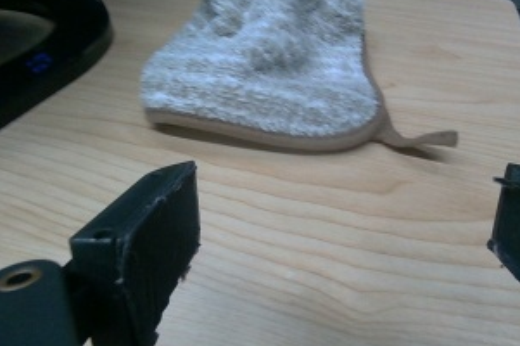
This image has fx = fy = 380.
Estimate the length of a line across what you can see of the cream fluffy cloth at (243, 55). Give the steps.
Real size ≈ 13.3 cm
Edges: (154, 55), (361, 55)
Size in the image = 361 - 154 = 207 px
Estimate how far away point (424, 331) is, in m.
0.133
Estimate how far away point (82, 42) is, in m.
0.268
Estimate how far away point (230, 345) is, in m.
0.127
